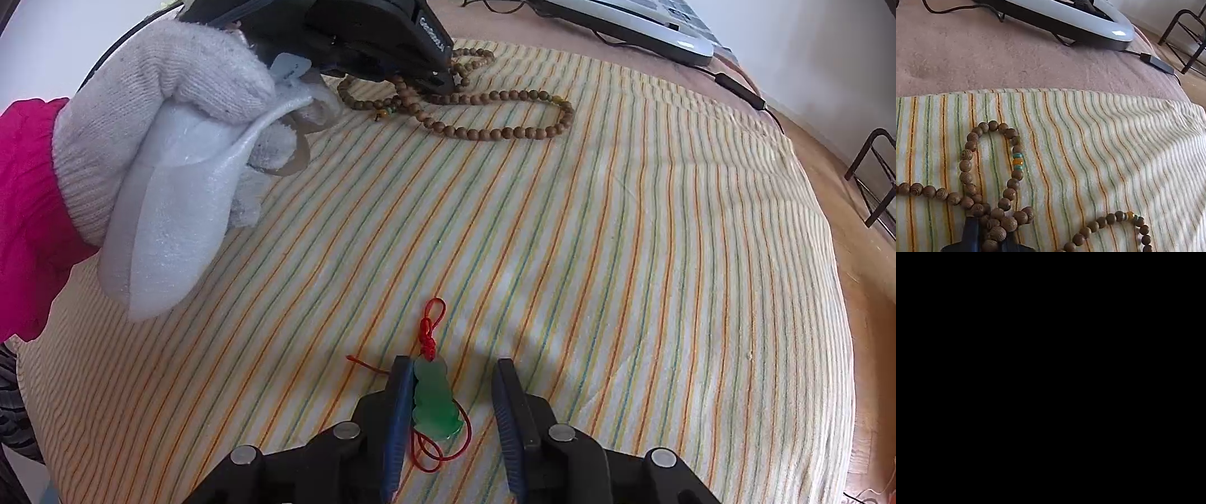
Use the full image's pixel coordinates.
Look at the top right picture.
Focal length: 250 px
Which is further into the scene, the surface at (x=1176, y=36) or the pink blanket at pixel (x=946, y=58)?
surface at (x=1176, y=36)
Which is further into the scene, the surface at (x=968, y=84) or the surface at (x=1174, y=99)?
surface at (x=1174, y=99)
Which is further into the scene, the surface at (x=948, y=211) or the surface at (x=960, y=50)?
surface at (x=960, y=50)
